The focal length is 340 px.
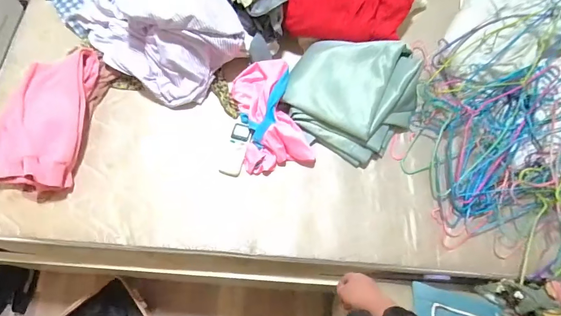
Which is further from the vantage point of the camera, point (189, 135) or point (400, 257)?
point (189, 135)

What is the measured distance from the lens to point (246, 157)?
36.39 inches

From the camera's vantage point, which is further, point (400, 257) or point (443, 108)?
point (443, 108)

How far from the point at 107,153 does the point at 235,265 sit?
1.578 feet

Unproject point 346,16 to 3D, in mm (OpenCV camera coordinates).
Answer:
(184, -407, 1034)

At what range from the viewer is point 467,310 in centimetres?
88.2

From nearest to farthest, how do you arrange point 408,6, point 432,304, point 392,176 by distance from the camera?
point 432,304 < point 392,176 < point 408,6

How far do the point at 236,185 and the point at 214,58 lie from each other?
395 millimetres

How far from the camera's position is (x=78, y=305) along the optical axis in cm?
107.0

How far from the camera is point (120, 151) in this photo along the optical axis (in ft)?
3.07

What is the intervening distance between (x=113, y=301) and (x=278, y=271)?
0.66 meters

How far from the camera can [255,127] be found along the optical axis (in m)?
0.94

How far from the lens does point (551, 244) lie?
3.029 ft

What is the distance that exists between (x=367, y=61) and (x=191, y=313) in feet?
3.36

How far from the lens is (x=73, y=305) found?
1.08m

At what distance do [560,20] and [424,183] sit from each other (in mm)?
588

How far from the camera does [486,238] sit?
0.92m

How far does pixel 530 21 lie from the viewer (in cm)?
103.0

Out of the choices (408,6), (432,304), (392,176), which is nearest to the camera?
(432,304)

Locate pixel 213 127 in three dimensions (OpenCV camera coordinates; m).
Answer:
(-0.199, -0.086, 0.978)

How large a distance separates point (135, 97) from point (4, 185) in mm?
428

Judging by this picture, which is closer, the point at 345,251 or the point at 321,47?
the point at 345,251

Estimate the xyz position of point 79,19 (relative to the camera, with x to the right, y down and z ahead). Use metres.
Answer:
(-0.657, -0.448, 1.081)
